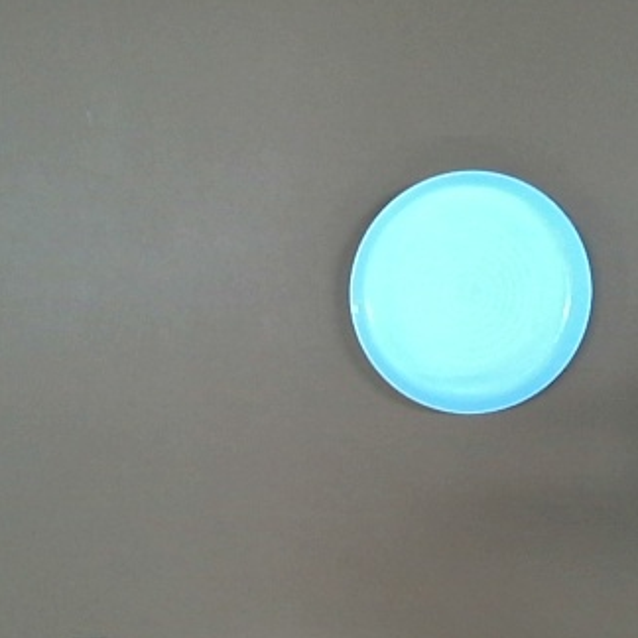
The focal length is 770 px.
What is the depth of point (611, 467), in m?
0.62
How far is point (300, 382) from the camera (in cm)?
61.5
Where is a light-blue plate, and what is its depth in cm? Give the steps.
Position in the image: (473, 276)
Edges: (351, 292), (591, 292)
Size in pixels = 591 - 351 = 240 px
Real size ≈ 18.5 cm
Depth = focal length * real size / size in pixels = 770 * 18.5 / 240 = 59.4 cm
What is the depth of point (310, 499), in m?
0.63
